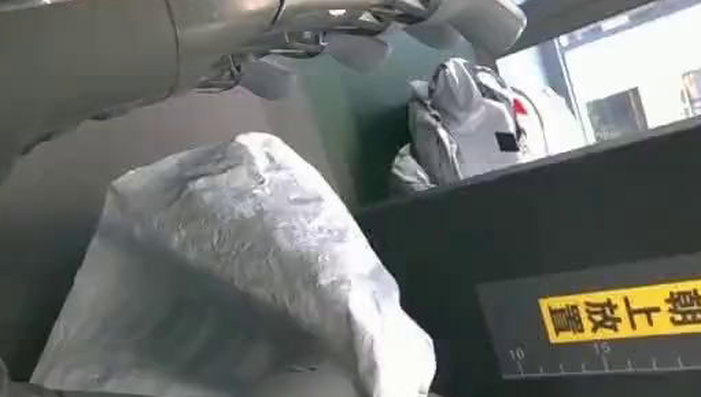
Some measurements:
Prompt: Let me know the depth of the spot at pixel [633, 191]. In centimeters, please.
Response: 24.2 centimeters.

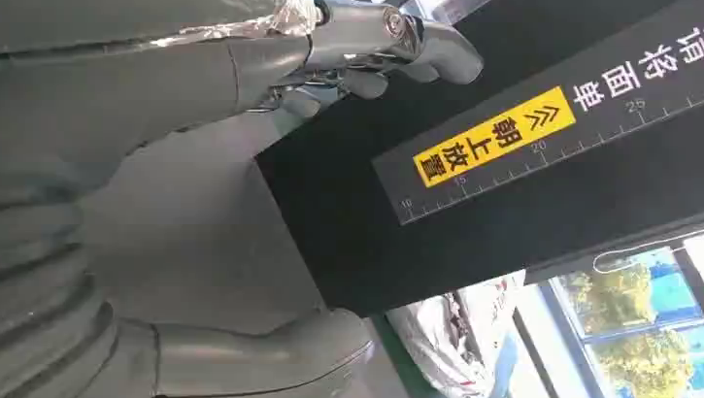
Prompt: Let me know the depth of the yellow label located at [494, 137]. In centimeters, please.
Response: 24.5 centimeters.

